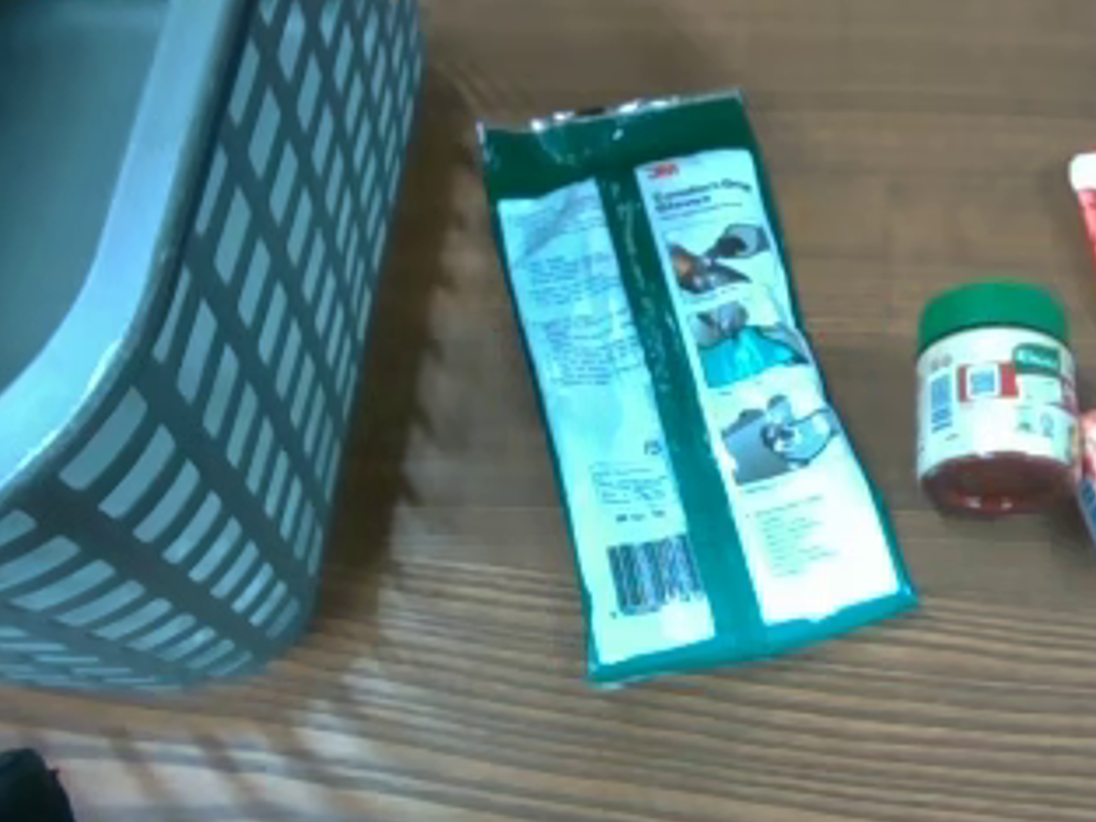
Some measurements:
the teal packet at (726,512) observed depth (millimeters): 486
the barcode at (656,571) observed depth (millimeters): 473
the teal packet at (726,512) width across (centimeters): 12.3
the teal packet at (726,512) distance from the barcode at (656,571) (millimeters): 40
